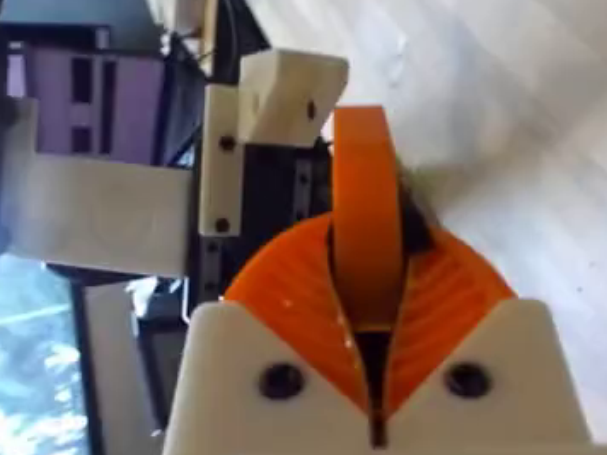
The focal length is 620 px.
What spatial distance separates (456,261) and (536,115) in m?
0.221

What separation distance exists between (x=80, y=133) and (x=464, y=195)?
3.345 ft

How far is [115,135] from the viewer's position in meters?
1.306

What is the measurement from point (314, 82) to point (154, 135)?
1100 millimetres

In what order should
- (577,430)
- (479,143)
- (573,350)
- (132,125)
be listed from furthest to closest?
(132,125), (479,143), (573,350), (577,430)

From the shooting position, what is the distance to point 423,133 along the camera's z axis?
18.76 inches

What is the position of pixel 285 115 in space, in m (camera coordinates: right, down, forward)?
(-0.008, -0.053, 0.293)

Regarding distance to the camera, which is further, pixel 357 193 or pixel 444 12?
pixel 444 12

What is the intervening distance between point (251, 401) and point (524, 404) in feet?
0.188

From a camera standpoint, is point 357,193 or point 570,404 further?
point 357,193

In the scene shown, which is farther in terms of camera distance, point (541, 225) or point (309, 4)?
point (309, 4)

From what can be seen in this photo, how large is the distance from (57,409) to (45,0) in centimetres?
221.5

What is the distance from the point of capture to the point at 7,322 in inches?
128.79

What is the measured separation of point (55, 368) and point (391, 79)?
3.124 m

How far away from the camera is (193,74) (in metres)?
1.157

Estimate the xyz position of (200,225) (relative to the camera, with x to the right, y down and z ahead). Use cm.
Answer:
(-5.1, -0.1, 31.6)

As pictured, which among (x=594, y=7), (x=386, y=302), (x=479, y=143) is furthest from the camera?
(x=479, y=143)

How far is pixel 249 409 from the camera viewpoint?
13.4 centimetres

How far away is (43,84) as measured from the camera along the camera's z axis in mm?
1175

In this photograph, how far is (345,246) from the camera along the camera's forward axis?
0.179 meters

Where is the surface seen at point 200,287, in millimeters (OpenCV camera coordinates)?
(-52, 30, 325)

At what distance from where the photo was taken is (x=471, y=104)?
41.4 cm

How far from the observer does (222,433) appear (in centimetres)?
12.9
